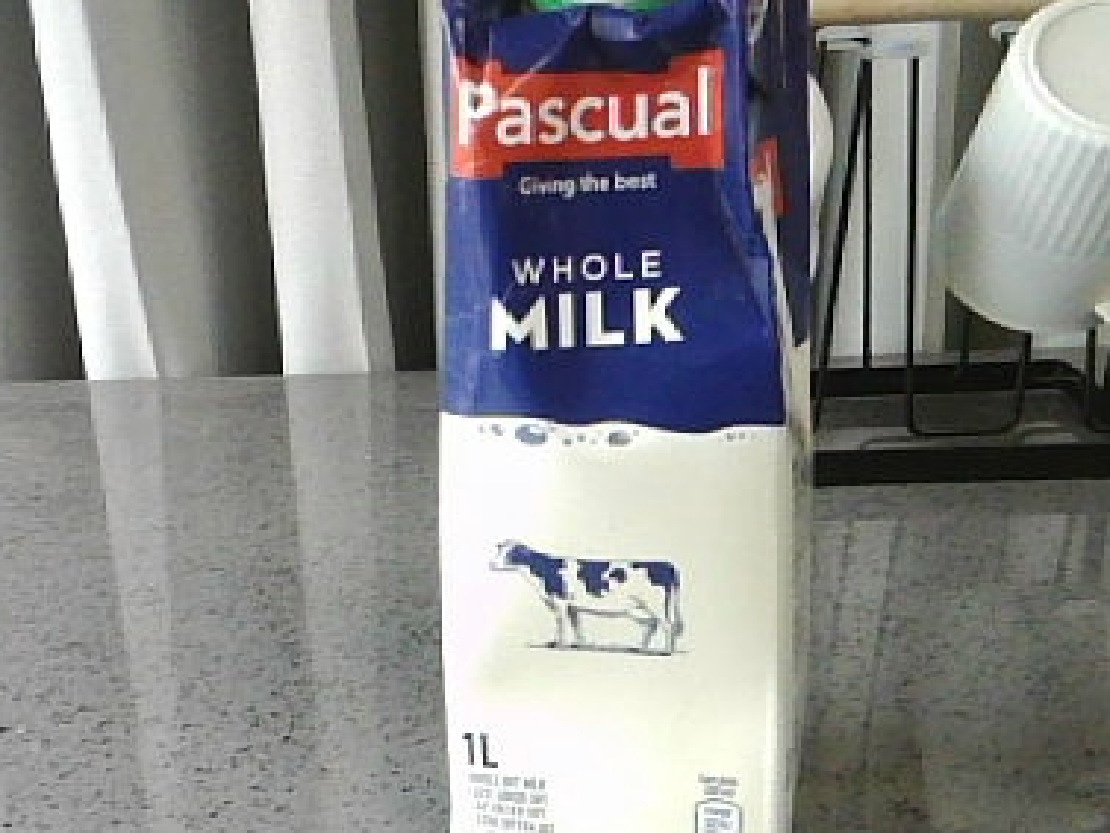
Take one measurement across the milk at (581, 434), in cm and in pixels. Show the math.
Real span ~ 6.7 cm
Edge pixels: (440, 434), (793, 434)
Apparent span = 793 - 440 = 353 px
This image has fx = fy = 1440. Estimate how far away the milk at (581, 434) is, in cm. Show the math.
Depth = focal length * real span / apparent span = 1440 * 6.7 / 353 = 27.3 cm
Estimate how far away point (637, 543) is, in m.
0.282
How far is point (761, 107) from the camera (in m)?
0.266
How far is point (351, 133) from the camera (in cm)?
73.1
